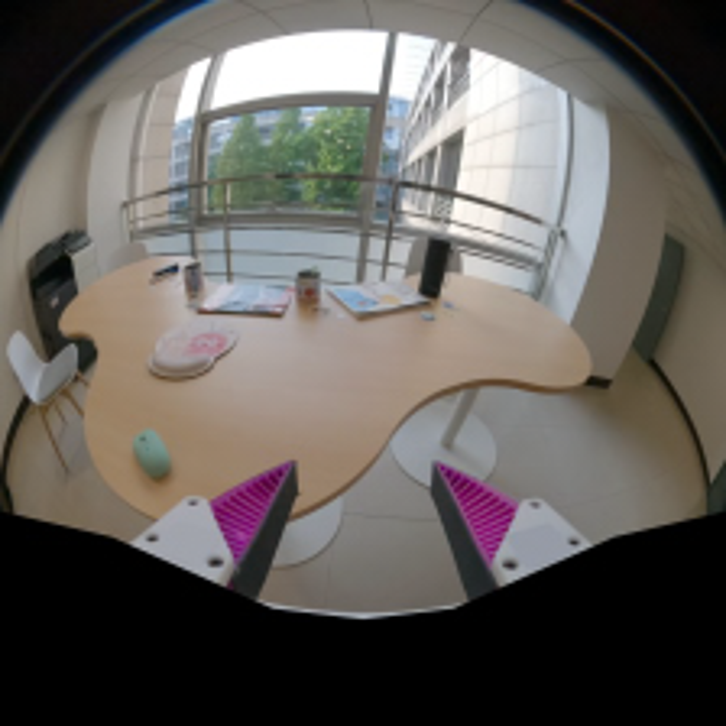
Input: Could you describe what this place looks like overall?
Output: It's a bright indoor space with a wavy-edged, light wood table standing in front of large windows with a metal railing. Several small items are spread over the tabletop, and trees and buildings are visible outside. Two gripper fingers reach in from the bottom of the view.
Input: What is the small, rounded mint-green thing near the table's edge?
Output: A computer mouse
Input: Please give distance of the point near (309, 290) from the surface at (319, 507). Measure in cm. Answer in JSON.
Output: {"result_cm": 60.4}
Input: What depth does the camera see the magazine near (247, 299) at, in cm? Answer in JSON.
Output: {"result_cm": 79.9}
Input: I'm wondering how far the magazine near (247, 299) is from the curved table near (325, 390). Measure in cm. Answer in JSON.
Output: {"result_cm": 45.3}
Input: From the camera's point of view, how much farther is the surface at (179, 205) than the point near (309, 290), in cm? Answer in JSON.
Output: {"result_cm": 107.6}
